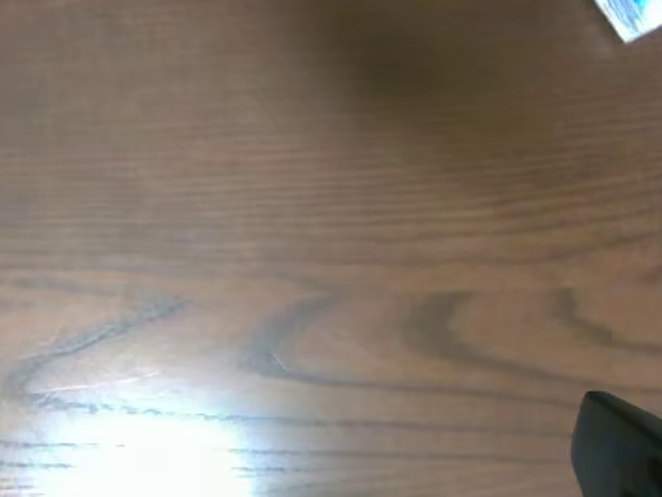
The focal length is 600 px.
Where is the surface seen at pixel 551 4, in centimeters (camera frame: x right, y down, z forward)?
(12.4, -13.9, 35.8)

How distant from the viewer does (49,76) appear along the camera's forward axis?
12.86 inches

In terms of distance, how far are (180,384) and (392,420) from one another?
119mm

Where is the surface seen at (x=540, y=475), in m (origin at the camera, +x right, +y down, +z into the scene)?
(0.114, 0.125, 0.350)

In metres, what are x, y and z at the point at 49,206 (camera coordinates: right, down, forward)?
(-0.161, -0.024, 0.325)

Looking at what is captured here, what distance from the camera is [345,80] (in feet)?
1.131

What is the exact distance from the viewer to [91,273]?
0.326 meters

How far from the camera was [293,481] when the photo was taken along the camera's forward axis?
1.101 feet

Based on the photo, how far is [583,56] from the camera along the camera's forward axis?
1.179 ft

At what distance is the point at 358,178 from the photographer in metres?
0.344

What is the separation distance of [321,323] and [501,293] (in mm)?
101

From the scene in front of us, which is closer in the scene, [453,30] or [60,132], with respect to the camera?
[60,132]

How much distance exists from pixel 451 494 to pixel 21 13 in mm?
366

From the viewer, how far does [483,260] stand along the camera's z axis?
35.0cm

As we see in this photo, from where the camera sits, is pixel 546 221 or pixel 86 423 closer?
pixel 86 423

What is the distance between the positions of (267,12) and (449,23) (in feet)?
0.341

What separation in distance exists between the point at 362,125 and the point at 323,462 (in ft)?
0.624

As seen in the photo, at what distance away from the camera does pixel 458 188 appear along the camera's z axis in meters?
0.350

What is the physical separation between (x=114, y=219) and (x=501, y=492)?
264mm

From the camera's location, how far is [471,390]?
0.347m
